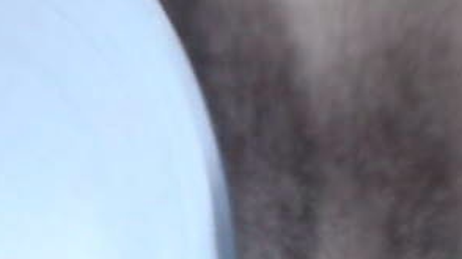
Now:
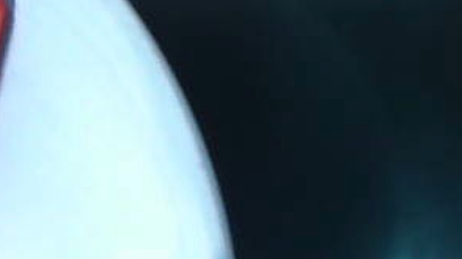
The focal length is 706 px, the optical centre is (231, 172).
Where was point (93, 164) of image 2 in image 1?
out of view
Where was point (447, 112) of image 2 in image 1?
out of view
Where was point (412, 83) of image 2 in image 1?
out of view
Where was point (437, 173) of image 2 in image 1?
out of view
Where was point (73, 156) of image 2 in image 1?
out of view
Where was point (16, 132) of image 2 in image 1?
out of view
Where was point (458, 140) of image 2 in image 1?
out of view
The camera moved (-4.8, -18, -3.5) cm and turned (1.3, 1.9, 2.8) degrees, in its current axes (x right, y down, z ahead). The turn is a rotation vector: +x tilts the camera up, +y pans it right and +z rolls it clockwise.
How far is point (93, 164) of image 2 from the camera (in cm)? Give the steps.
In image 1: out of view, so can't triangulate
Estimated depth ~ 16.3 cm
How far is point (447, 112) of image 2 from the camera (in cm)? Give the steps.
In image 1: out of view, so can't triangulate
Estimated depth ~ 17.3 cm
